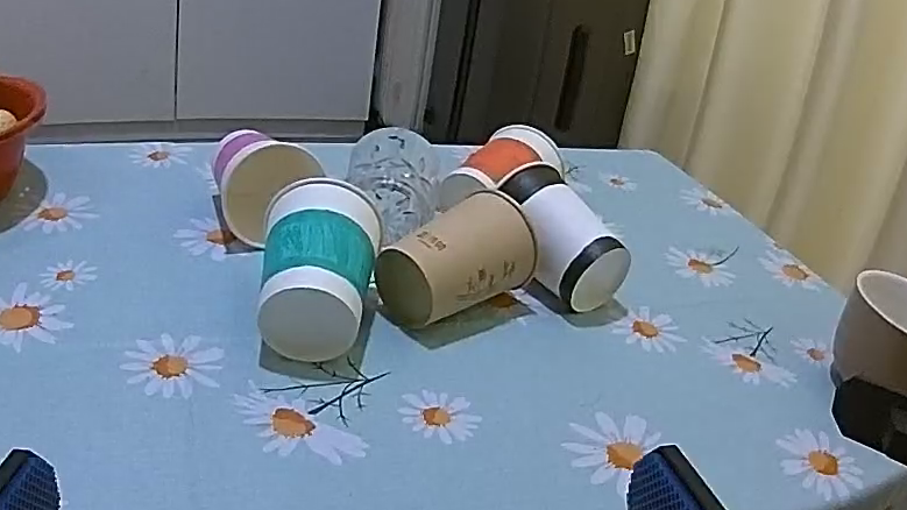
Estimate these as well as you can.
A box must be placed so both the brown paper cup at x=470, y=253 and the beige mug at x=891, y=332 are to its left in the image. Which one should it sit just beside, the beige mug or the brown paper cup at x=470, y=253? the beige mug
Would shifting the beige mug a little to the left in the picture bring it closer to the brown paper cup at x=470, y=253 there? yes
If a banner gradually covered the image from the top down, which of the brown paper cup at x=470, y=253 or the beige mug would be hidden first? the brown paper cup
